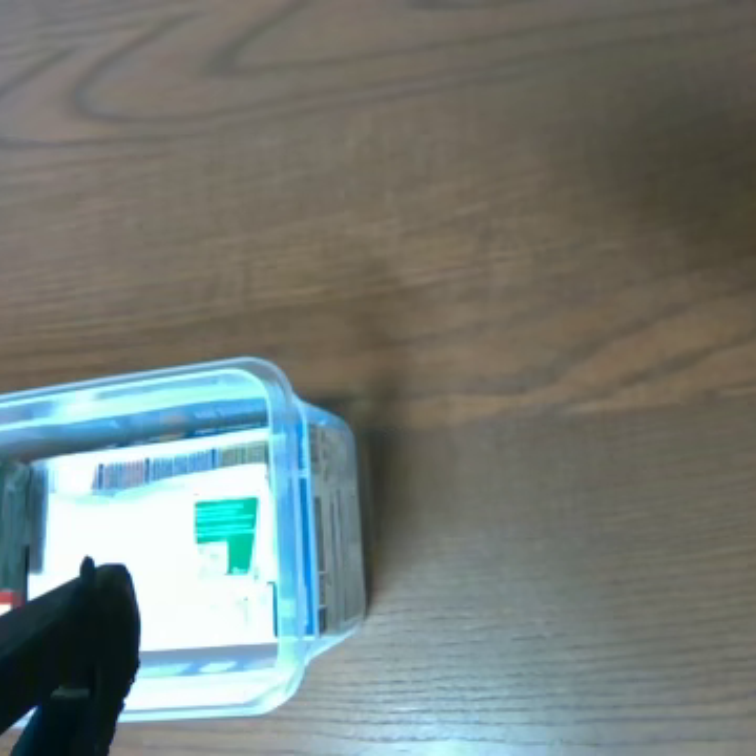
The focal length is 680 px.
The straight-line distance between the gripper tips and the container @ column 223, row 673 is 0.239 metres.
